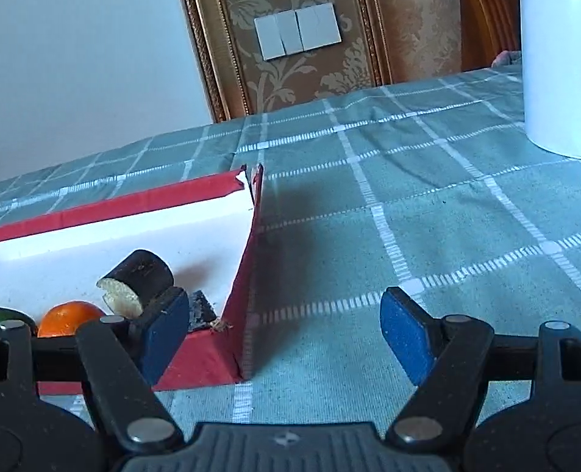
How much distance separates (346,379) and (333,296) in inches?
2.52

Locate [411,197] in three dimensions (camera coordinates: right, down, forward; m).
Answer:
(0.090, -0.028, 0.330)

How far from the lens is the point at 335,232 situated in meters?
0.313

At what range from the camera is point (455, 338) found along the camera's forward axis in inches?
3.41

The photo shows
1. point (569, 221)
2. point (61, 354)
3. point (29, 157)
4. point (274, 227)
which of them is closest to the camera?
point (61, 354)

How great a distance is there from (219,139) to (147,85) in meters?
0.378

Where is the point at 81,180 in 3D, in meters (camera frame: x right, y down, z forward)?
(-0.285, -0.071, 0.575)

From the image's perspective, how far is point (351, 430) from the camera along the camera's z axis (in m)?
0.059

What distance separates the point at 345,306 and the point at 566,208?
0.541 ft

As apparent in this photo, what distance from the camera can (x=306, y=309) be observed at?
24.6 centimetres

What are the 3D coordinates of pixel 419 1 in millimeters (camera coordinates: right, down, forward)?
(313, -555, 961)

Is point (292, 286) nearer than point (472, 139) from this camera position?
Yes

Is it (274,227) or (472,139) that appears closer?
(274,227)

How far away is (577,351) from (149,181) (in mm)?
484

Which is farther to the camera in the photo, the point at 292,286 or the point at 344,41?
the point at 344,41

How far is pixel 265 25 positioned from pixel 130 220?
62.6cm

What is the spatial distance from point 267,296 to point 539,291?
0.497ft

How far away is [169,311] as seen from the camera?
11.5cm

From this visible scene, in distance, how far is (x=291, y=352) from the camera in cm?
22.0

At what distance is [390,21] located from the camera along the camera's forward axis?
96.0 cm

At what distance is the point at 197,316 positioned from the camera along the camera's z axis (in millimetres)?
205

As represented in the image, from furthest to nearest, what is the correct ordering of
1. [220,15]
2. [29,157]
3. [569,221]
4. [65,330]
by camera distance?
[29,157] → [220,15] → [569,221] → [65,330]

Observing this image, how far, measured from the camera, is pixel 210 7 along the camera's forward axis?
2.584ft
